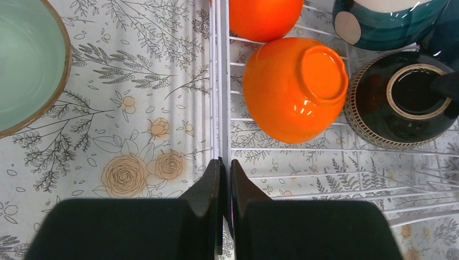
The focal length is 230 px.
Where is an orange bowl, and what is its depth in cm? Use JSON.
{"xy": [295, 80], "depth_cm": 20.7}
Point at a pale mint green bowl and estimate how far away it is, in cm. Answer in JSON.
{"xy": [35, 62], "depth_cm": 19.8}
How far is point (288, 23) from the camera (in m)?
0.249
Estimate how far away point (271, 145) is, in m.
0.277
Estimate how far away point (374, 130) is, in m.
0.248
